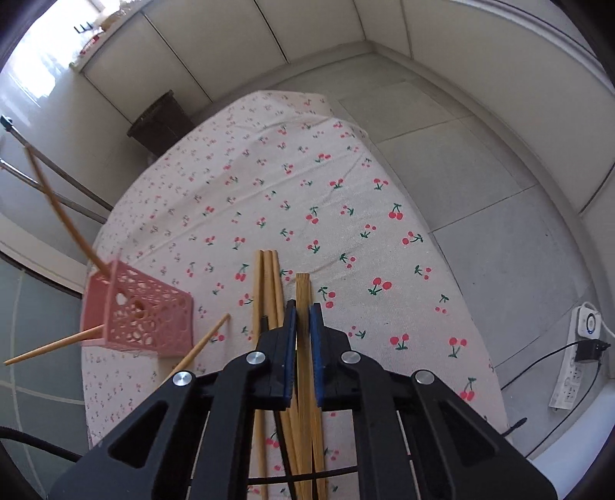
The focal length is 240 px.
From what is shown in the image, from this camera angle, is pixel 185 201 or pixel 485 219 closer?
pixel 185 201

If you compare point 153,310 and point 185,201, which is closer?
point 153,310

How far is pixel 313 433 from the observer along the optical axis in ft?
0.454

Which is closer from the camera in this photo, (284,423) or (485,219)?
(284,423)

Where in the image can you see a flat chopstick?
(303, 292)

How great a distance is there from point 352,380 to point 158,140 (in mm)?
1035

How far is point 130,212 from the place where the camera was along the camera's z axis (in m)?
0.380

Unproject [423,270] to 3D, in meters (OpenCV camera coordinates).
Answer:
(0.092, 0.012, 0.165)

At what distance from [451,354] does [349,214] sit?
0.474ft

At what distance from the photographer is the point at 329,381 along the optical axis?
68 millimetres

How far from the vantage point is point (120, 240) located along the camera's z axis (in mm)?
354

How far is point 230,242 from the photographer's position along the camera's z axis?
24.6cm

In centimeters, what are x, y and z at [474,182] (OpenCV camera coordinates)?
(40.3, -16.9, 43.5)

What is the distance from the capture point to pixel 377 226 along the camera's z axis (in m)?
0.194

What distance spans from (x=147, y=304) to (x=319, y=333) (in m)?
0.167

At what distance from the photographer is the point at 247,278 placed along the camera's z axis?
22.0 centimetres

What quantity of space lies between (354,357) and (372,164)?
204mm

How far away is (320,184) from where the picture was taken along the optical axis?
0.766 ft
